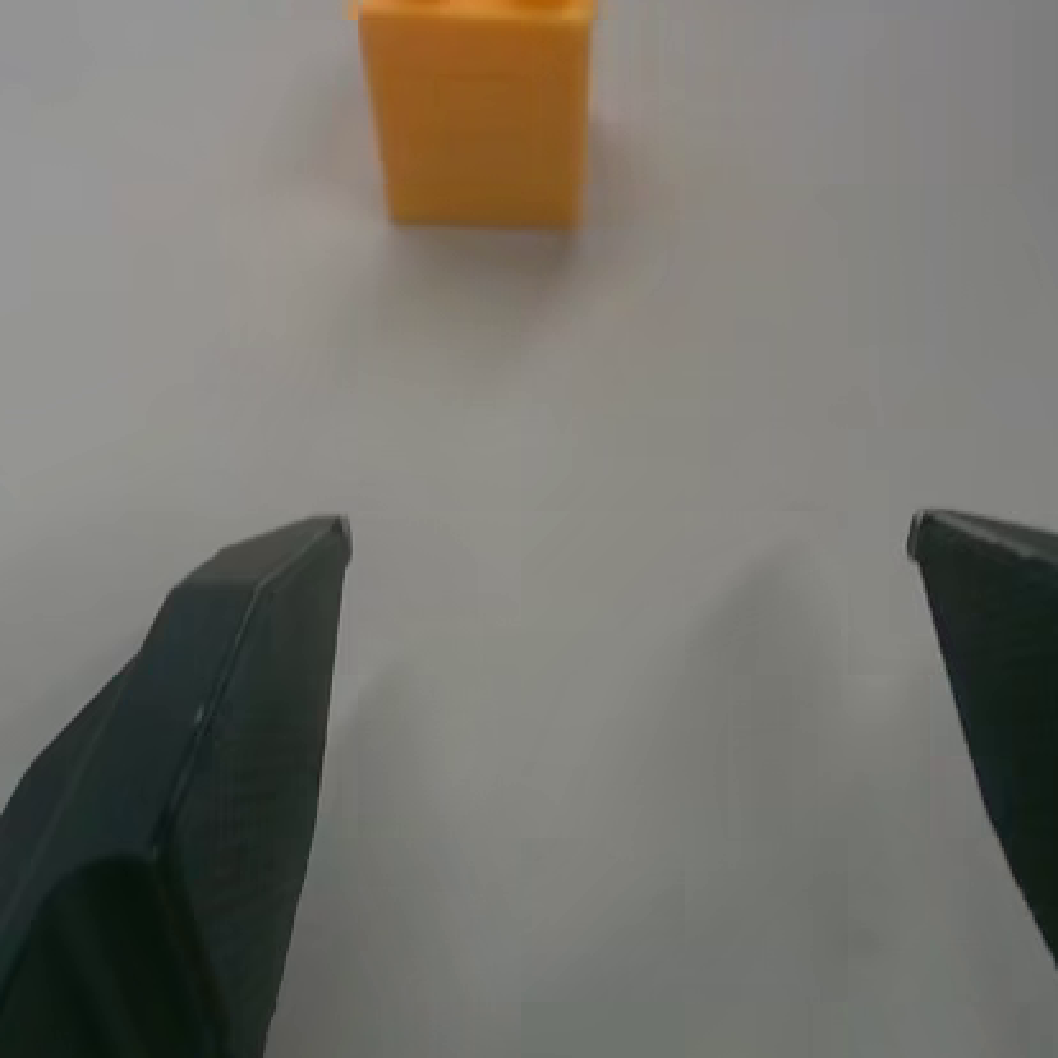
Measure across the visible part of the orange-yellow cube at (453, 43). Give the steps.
Real size ≈ 3.0 cm
Opposite edges: (359, 37), (588, 54)
Size in the image = √((588 - 359)² + (54 - 37)²) = 230 px
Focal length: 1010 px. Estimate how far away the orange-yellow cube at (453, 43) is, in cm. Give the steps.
Distance = focal length · real size / size in the image = 1010 · 3.0 / 230 = 13.2 cm
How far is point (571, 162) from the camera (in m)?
0.143
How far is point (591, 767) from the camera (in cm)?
10.2
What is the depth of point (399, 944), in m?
0.091
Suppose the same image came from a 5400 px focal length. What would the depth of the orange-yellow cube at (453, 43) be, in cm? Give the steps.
Distance = focal length · real size / size in the image = 5400 · 3.0 / 230 = 70.4 cm
